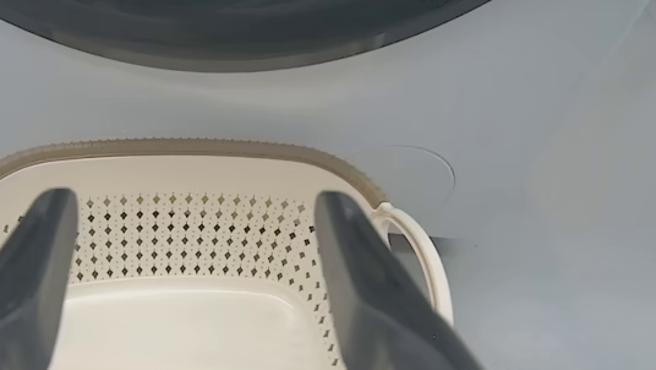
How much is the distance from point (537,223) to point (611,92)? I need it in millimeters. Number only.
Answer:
317
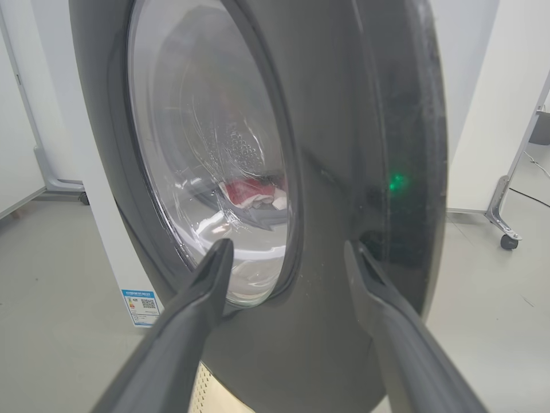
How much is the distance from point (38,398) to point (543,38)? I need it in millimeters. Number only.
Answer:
1592
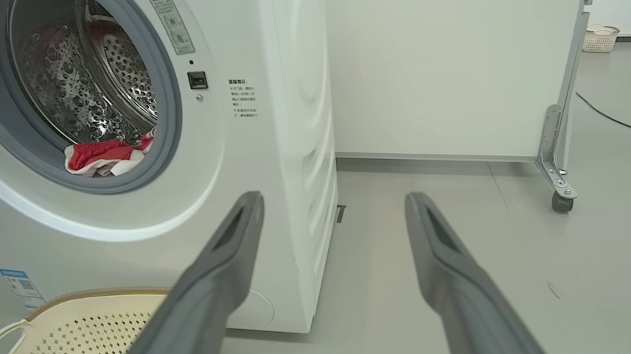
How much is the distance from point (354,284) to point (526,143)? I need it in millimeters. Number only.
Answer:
671
